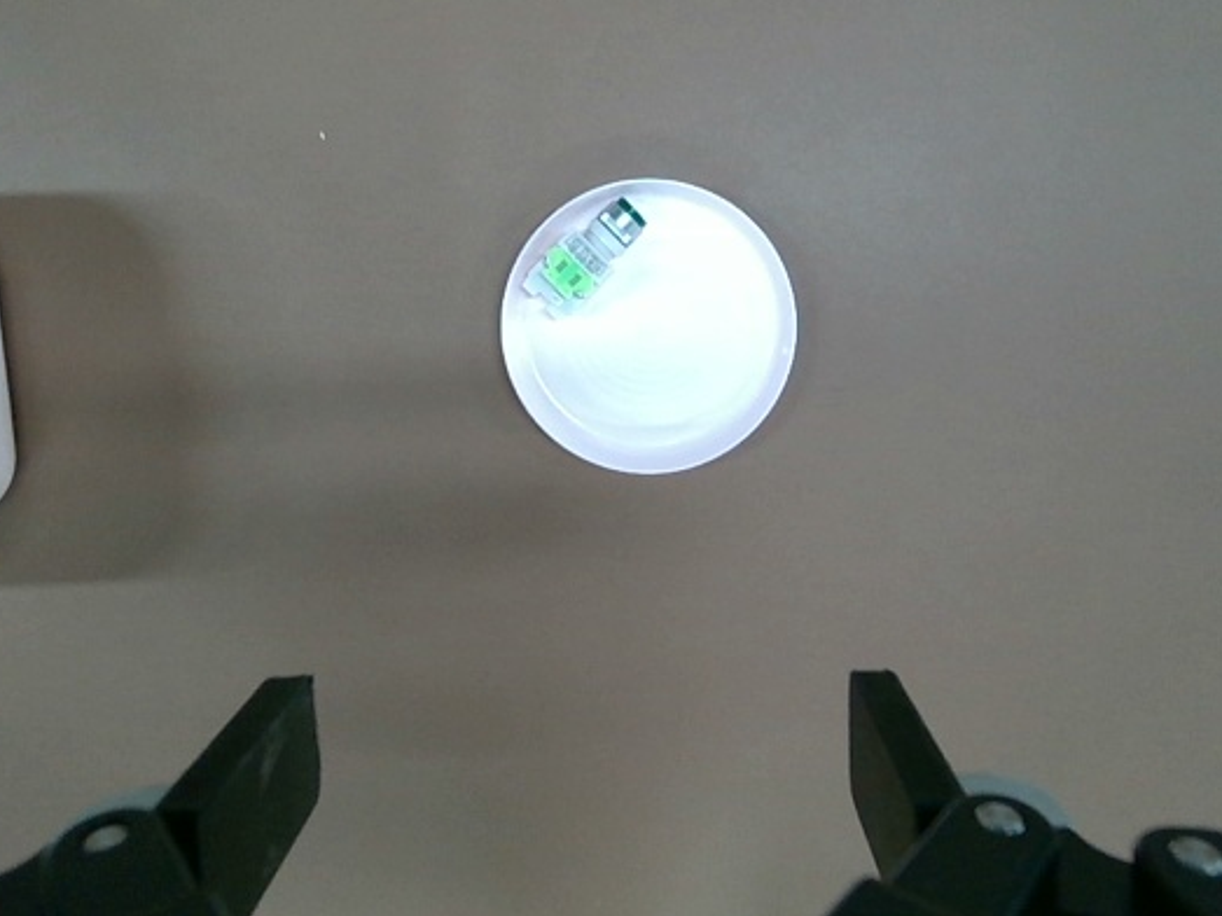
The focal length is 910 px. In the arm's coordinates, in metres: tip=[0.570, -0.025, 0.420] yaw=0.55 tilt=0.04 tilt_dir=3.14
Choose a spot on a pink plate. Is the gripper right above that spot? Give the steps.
Pink plate: pixel (671, 361)
Going straight down, the gripper lands at: (644, 393)
Error right in the image ≈ 0.018 m
Error up in the image ≈ 0.021 m
Image right, in the arm's axes = (cos(yaw), sin(yaw)) = (cos(0.55), sin(0.55)) = (0.853, 0.523)
Image up, in the arm's axes = (-sin(yaw), cos(yaw)) = (-0.523, 0.853)
Move = error right * image right + error up * image up = 0.018 * (0.853, 0.523) + 0.021 * (-0.523, 0.853) = (0.004, 0.027) m
New position = tip + move = (0.570, -0.025) + (0.004, 0.027) = (0.574, 0.002) m
Length of the move = sqrt(0.004^2 + 0.027^2) = 0.027 m
Lined up (within 0.02 m)? 0.027 >= 0.02, so no
